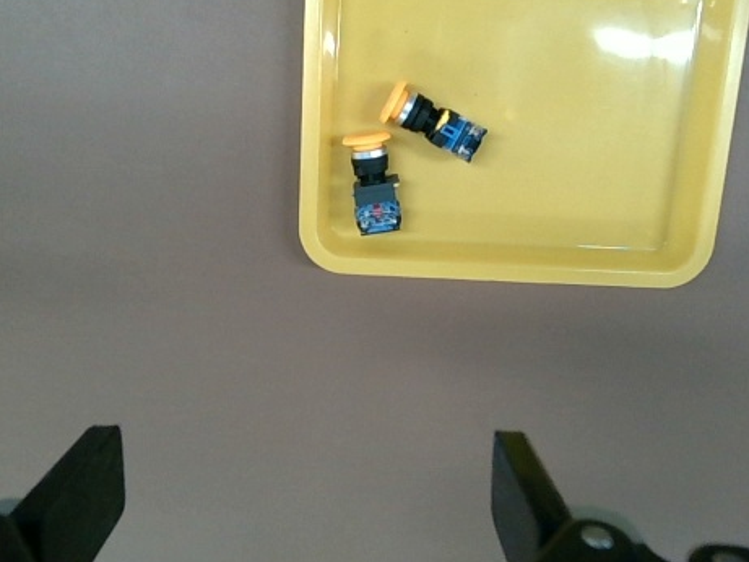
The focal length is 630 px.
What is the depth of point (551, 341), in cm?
54.8
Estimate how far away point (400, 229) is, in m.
0.53
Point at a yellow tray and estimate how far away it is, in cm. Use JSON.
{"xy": [595, 51], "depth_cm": 50.0}
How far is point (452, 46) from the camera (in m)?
0.50
